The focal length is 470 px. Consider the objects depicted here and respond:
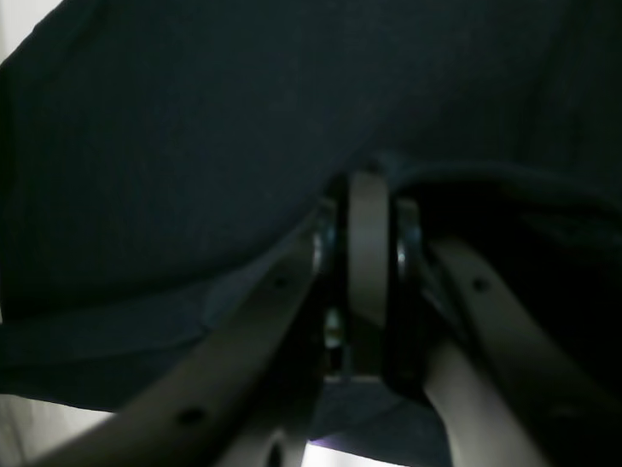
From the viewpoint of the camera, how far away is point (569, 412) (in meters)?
0.053

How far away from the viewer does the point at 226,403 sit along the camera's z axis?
0.200ft

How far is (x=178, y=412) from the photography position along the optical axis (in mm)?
60

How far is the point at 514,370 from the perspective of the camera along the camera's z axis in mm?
61

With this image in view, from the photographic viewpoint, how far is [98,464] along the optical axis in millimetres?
53
